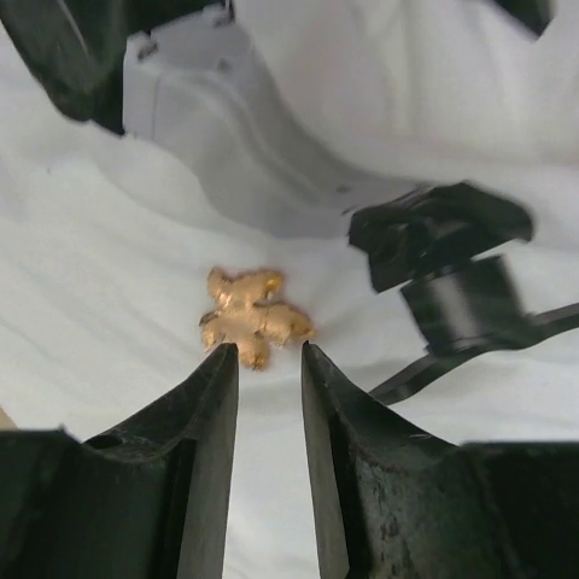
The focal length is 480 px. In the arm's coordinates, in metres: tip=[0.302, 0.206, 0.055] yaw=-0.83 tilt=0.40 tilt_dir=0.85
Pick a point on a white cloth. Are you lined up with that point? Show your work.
White cloth: at (59, 265)
Going straight down, the gripper lands at: (274, 296)
Gap right in the picture ≈ -0.084 m
Gap up in the picture ≈ 0.010 m
Picture right, in the arm's axes = (cos(yaw), sin(yaw)) = (cos(-0.83), sin(-0.83)) = (0.675, -0.738)
Picture up, in the arm's axes = (-sin(yaw), cos(yaw)) = (0.738, 0.675)
Move = gap right · picture right + gap up · picture up = -0.084 · (0.675, -0.738) + 0.010 · (0.738, 0.675) = (-0.049, 0.069) m
Goal = tip + move = (0.302, 0.206) + (-0.049, 0.069) = (0.253, 0.275) m
Length of the move = √((-0.049)² + 0.069²) = 0.085 m
Lined up (within 0.02 m)? 0.085 ≥ 0.02, so no
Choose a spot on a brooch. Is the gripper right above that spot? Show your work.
Brooch: at (255, 316)
Going straight down, the gripper lands at: (274, 296)
Gap right in the picture ≈ -0.007 m
Gap up in the picture ≈ -0.009 m
Picture right, in the arm's axes = (cos(yaw), sin(yaw)) = (cos(-0.83), sin(-0.83)) = (0.675, -0.738)
Picture up, in the arm's axes = (-sin(yaw), cos(yaw)) = (0.738, 0.675)
Move = gap right · picture right + gap up · picture up = -0.007 · (0.675, -0.738) + (-0.009) · (0.738, 0.675) = (-0.011, -0.001) m
Goal = tip + move = (0.302, 0.206) + (-0.011, -0.001) = (0.291, 0.205) m
Length of the move = √((-0.011)² + (-0.001)²) = 0.011 m
Lined up (within 0.02 m)? 0.011 < 0.02, so yes
